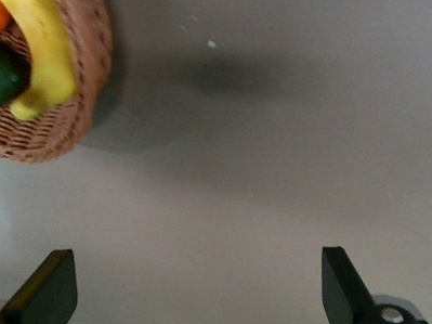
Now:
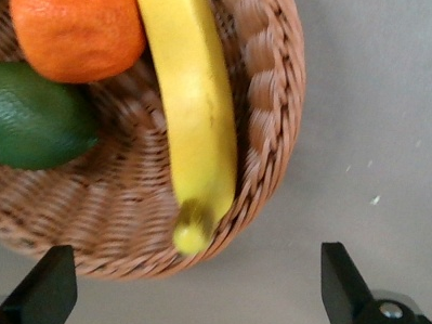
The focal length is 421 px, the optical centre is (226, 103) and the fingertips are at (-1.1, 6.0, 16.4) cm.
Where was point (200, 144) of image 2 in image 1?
[40, 53]
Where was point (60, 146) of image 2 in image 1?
out of view
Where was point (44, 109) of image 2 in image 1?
out of view
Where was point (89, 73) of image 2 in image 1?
out of view
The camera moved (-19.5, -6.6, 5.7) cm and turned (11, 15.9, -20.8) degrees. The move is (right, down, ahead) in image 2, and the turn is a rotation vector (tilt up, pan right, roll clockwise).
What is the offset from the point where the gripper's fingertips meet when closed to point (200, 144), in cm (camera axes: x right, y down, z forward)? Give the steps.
Match in image 1: (40, 53)
Lens distortion: small
With the camera's turn undone = (40, 53) rotated by (-11, -15.9, 20.8) degrees = (-93, 35)
Shift in x = -93 - 200 = -293 px
Pixels from centre = -93 - 226 = -319 px
Depth = (focal length * move right - pixels from centre * move ahead) / shift = (421 * (-19.5) - (-319) * 5.7) / (-293) = (-8209.5 - (-1818.3)) / (-293) = -6391.2 / (-293) = 21.8 cm
Right of the camera = (x - centre x) * depth / focal length = (200 - 226) * 21.8 / 421 = -1.3 cm
Down from the camera = (y - centre y) * depth / focal length = (144 - 103) * 21.8 / 421 = 2.1 cm
Offset = (right, down, depth) - fingertips = (-1.3, 2.1, 21.8) - (-1.1, 6.0, 16.4) = (-0.2, -3.9, 5.4) cm
Would the fingertips close on that exact spot? no
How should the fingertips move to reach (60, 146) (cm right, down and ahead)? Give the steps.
Match in image 1: out of view, so can't triangulate
Depth ~ 24.7 cm
Right of the camera ~ -9.9 cm
Down from the camera ~ 2.6 cm
Offset = (right, down, depth) - fingertips = (-9.9, 2.6, 24.7) - (-1.1, 6.0, 16.4) = (-8.8, -3.4, 8.3) cm
Would the fingertips close on that exact spot? no
